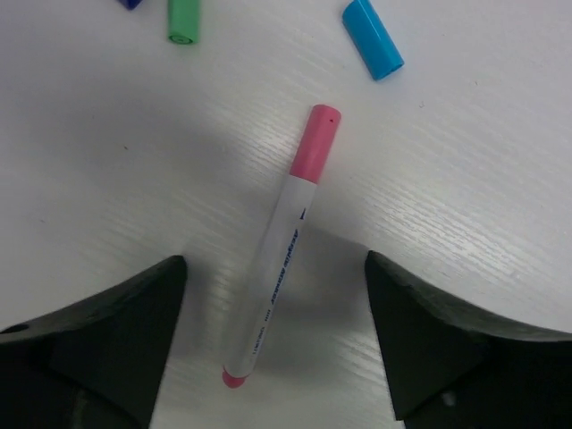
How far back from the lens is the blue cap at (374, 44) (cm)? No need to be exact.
about 14 centimetres
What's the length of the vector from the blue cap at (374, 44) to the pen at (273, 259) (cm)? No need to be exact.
about 9 centimetres
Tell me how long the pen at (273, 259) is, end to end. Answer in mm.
about 124 millimetres
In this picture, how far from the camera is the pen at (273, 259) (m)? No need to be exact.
about 0.15 metres
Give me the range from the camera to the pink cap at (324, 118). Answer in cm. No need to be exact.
about 14 centimetres
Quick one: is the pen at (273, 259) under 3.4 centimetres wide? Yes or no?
yes
